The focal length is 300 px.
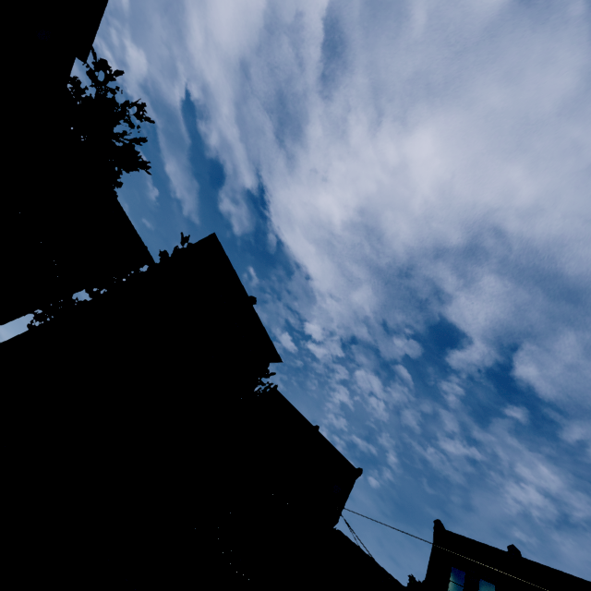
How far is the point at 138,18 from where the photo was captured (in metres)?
76.0

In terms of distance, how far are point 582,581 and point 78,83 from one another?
37576 mm

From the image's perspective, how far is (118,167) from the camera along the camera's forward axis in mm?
13289

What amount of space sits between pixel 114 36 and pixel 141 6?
10395mm

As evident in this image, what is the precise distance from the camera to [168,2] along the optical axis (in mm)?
77812

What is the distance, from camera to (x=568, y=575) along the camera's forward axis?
1861cm

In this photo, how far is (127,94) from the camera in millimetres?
78938

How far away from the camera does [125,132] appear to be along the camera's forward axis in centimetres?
1325

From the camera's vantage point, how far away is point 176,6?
7888 cm

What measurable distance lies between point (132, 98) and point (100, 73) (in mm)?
7975

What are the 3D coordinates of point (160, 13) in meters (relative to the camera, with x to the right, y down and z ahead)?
(-35.62, -74.29, 77.81)

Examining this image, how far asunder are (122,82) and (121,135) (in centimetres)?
8993

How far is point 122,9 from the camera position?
243ft

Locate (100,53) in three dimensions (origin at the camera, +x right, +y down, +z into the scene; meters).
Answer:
(-48.99, -60.81, 74.12)

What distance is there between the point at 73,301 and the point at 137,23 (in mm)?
100891

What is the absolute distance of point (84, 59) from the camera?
20766mm

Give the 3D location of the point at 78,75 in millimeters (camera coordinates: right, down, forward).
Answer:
(-53493, -54175, 72688)
